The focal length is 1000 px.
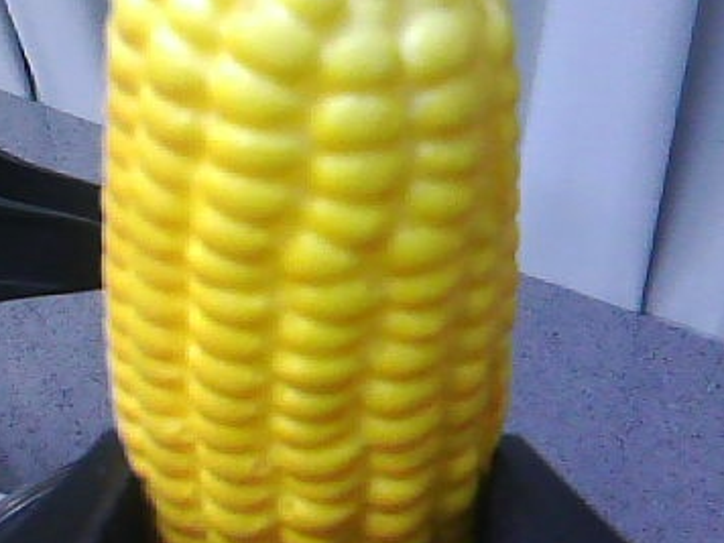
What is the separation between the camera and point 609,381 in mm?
657

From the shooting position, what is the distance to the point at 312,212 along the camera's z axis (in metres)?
0.081

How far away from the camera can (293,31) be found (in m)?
0.077

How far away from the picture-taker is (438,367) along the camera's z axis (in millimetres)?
90

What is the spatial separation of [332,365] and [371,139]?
20mm

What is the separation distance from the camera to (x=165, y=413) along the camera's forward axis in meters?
0.094

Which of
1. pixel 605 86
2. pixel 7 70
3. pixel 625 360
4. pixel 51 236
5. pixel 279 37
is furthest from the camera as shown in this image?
pixel 7 70

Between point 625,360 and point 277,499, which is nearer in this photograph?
point 277,499

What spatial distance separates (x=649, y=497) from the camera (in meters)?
0.592

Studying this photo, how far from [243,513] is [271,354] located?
0.018 metres

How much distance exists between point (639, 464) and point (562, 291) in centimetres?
15.2

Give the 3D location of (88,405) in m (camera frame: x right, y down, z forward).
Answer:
(-0.180, 0.089, 0.660)

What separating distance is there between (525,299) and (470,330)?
635mm

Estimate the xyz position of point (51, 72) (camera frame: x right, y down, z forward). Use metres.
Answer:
(-0.279, -0.180, 0.896)

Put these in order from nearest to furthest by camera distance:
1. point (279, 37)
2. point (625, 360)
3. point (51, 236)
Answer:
point (279, 37)
point (51, 236)
point (625, 360)

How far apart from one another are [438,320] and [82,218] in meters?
0.280

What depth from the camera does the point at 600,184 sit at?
2.108 ft

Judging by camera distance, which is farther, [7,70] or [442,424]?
[7,70]

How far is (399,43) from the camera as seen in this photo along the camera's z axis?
7.8 centimetres

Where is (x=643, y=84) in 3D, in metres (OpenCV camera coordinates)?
(0.159, -0.106, 0.580)

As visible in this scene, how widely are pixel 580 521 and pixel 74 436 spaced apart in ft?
1.945

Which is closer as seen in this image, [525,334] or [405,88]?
[405,88]

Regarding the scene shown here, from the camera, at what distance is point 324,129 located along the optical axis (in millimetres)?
79
